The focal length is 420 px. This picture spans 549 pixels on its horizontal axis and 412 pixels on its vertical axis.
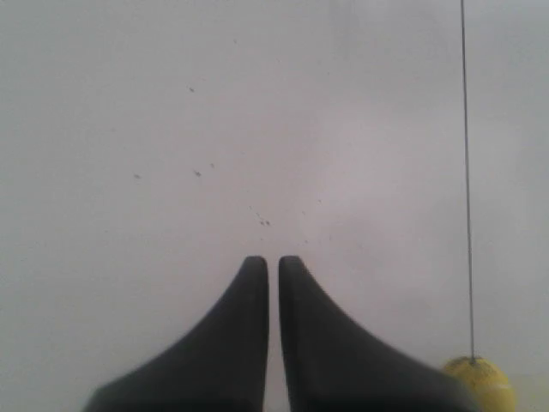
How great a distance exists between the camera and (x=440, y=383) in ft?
0.182

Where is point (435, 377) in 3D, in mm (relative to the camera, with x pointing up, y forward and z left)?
(-26, 58, -22)

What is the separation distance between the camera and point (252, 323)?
3.14 inches

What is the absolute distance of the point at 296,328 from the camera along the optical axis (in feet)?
0.258

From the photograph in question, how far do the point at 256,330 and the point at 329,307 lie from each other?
1.6cm

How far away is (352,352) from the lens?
67 mm

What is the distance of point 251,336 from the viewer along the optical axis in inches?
2.94

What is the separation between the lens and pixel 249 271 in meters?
0.103

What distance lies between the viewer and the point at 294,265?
0.105m

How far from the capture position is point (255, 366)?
6.1 centimetres

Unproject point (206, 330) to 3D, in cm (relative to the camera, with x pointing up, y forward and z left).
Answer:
(-2.5, 7.5, 1.2)

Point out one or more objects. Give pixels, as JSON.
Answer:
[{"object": "ball", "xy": [483, 382]}]

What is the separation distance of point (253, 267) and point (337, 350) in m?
0.042

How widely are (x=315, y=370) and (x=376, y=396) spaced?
0.44 inches
